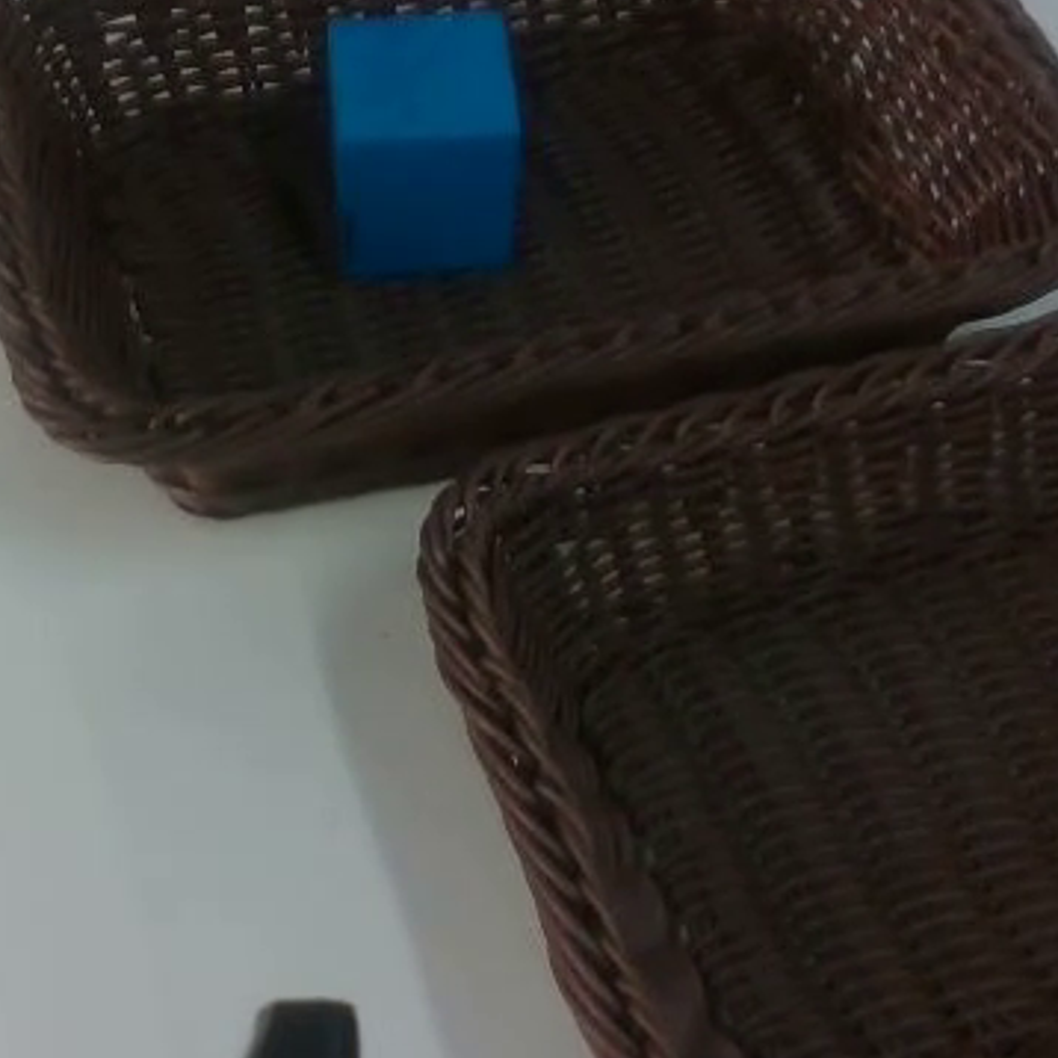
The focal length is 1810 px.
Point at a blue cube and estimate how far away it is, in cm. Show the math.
Position in the image: (427, 119)
Edge pixels: (420, 19), (436, 272)
Span in the image = √((436 - 420)² + (272 - 19)²) = 254 px
Real span ≈ 6.8 cm
Distance = focal length × real span / span in the image = 1810 × 6.8 / 254 = 48.5 cm
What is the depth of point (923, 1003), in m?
0.409
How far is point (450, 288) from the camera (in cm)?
52.1
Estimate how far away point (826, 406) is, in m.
0.442
